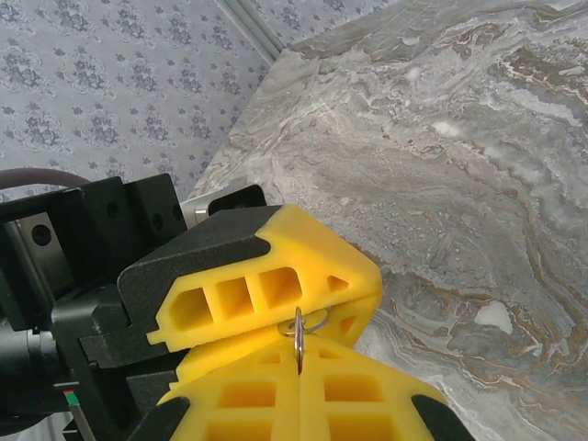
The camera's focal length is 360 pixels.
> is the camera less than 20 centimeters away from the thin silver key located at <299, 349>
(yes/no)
yes
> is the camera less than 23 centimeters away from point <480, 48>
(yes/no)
no
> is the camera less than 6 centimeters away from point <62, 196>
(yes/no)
no
